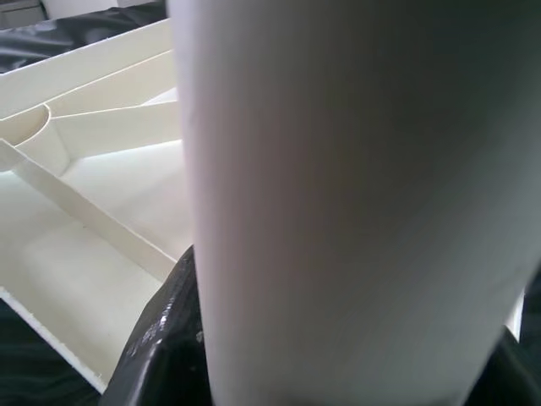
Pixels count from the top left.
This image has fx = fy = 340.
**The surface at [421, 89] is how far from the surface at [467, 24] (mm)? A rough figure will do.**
8 mm

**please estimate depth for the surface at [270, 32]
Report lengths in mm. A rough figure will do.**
42 mm

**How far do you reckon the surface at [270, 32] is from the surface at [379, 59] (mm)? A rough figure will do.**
14 mm

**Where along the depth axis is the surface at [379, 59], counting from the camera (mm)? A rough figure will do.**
40 mm

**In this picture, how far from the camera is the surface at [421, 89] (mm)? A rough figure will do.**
41 mm

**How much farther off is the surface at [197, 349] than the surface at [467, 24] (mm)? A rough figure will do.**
22 mm

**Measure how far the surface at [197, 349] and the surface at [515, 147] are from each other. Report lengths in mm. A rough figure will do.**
59 mm

